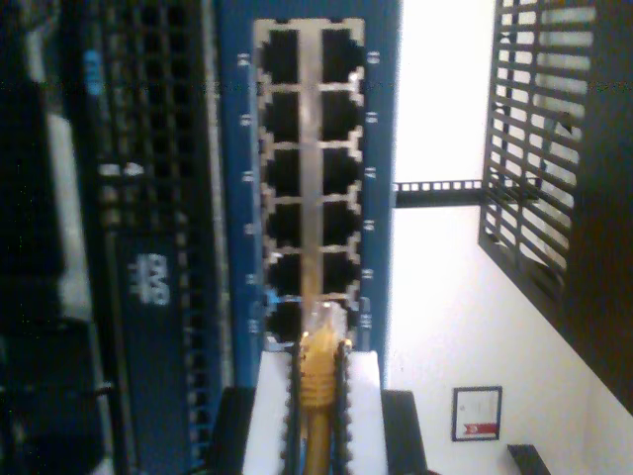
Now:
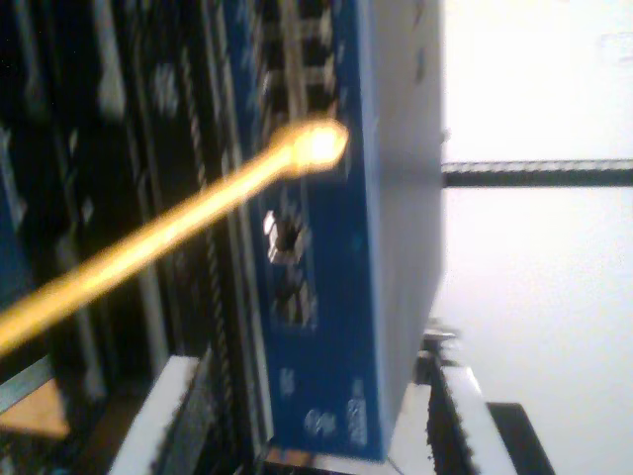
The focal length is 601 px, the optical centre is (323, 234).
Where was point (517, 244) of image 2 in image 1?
hidden
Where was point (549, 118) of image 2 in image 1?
hidden
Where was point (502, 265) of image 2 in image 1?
hidden
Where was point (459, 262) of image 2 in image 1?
hidden
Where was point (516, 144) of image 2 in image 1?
hidden
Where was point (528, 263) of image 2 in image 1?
hidden
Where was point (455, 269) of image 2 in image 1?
hidden
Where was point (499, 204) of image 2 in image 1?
hidden
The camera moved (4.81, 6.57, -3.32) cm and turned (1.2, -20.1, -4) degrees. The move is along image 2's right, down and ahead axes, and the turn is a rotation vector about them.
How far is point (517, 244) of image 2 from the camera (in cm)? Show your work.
Same point in image 1: hidden, so can't triangulate
Depth ~ 93.5 cm
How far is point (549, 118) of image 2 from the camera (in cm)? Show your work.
Same point in image 1: hidden, so can't triangulate
Depth ~ 87.7 cm
